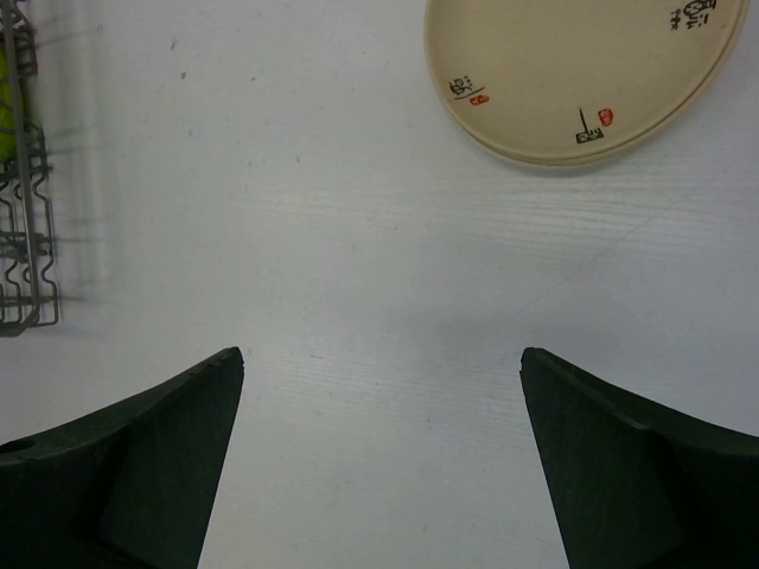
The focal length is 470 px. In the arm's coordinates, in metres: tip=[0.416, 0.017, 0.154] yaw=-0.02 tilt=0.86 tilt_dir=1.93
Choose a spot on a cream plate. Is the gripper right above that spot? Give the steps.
Cream plate: at (552, 82)
Spot straight below the gripper: (482, 309)
Error right in the image ≈ 0.042 m
Error up in the image ≈ 0.133 m
Image right, in the arm's axes = (cos(yaw), sin(yaw)) = (cos(-0.02), sin(-0.02)) = (1.000, -0.020)
Image up, in the arm's axes = (-sin(yaw), cos(yaw)) = (0.020, 1.000)
Move = error right × image right + error up × image up = 0.042 × (1.000, -0.020) + 0.133 × (0.020, 1.000) = (0.045, 0.132) m
Target = tip + move = (0.416, 0.017) + (0.045, 0.132) = (0.461, 0.149) m
Distance to move = √(0.045² + 0.132²) = 0.139 m
Lined up (within 0.02 m)? 0.139 ≥ 0.02, so no
